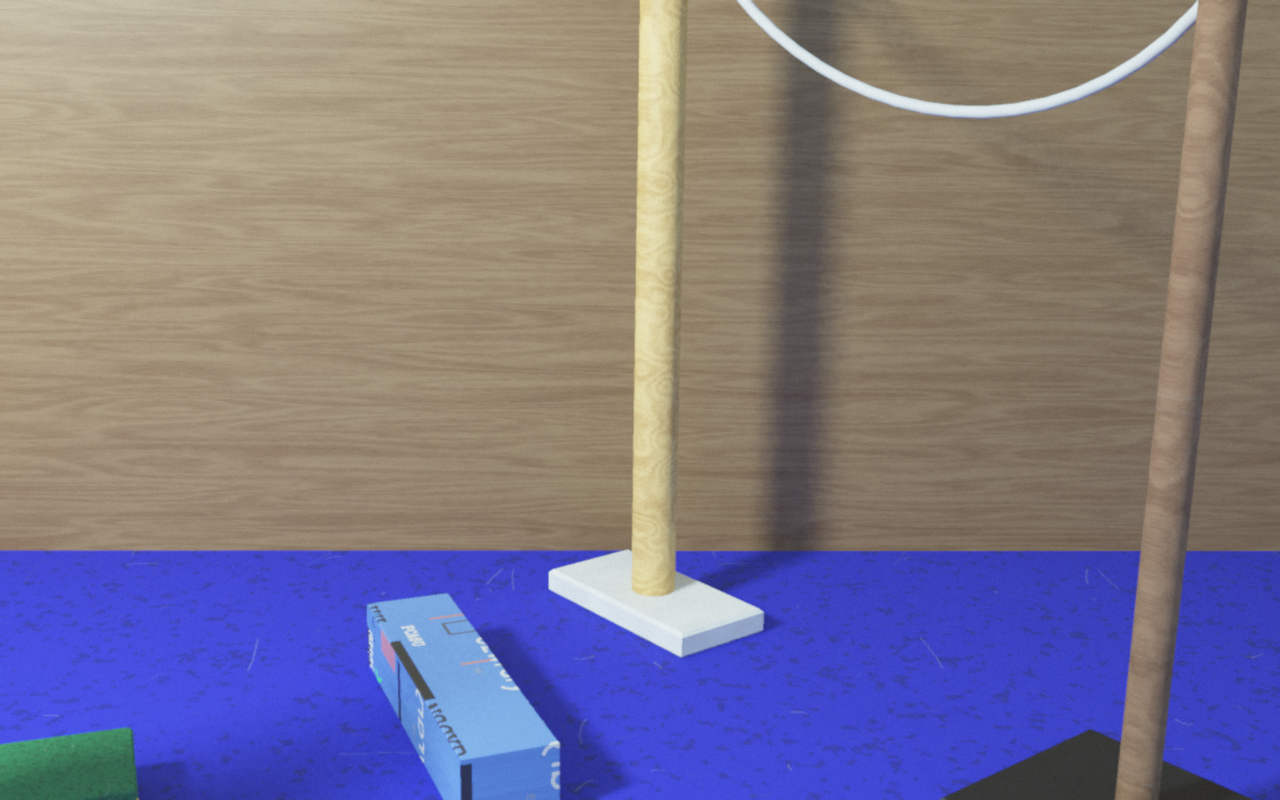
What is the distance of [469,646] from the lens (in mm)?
780

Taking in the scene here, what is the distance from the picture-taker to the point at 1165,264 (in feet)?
3.237

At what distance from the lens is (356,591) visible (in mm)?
945

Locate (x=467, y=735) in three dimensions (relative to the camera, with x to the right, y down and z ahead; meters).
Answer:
(-0.077, 0.150, 0.687)

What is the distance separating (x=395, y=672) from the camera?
77.7 centimetres

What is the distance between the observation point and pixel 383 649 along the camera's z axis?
2.627 feet

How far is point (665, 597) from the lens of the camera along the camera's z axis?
903mm

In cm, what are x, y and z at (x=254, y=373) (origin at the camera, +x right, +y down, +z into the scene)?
(-24.6, -1.7, 98.1)

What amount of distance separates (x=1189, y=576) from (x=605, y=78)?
49.0cm

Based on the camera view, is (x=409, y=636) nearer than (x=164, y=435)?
Yes

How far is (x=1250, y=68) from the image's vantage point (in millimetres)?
957

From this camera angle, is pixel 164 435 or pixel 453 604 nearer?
pixel 453 604

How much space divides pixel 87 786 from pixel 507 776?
7.00 inches

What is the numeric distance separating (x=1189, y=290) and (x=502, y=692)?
0.357 meters

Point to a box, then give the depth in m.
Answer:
(460, 703), 0.717 m

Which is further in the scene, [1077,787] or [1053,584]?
[1053,584]

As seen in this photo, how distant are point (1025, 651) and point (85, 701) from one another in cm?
51.1

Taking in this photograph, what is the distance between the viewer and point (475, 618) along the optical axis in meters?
0.907
